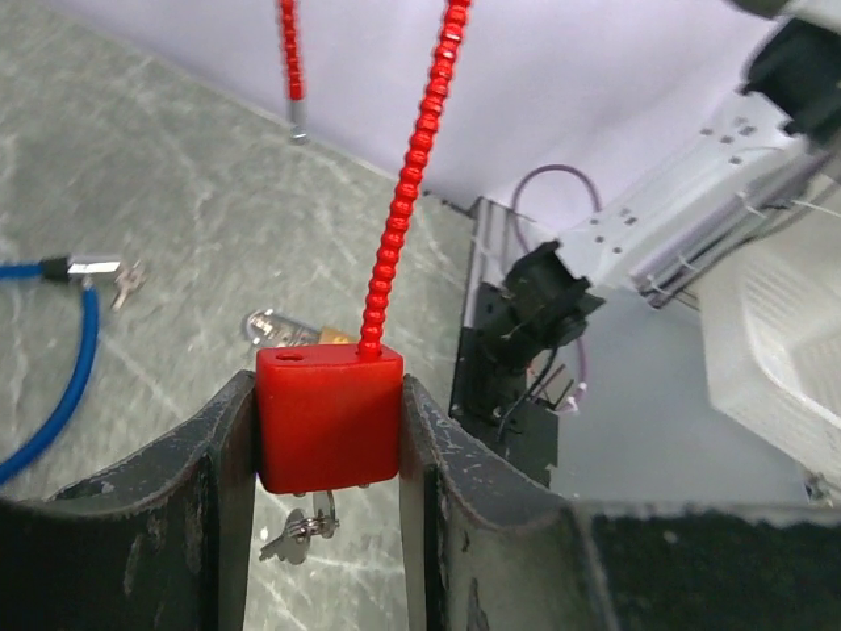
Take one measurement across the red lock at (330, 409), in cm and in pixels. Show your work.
Real size ≈ 3.3 cm
Opposite edges: (327, 344), (334, 489)
Size in pixels = sqrt((334 - 327)^2 + (489 - 344)^2) = 145 px
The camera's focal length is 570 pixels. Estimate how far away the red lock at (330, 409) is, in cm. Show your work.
Distance from the camera = focal length * real size / size in pixels = 570 * 3.3 / 145 = 13.0 cm
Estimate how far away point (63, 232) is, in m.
0.52
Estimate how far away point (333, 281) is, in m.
0.62
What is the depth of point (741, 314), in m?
0.74
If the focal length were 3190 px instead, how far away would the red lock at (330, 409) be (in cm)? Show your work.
Distance from the camera = focal length * real size / size in pixels = 3190 * 3.3 / 145 = 72.6 cm
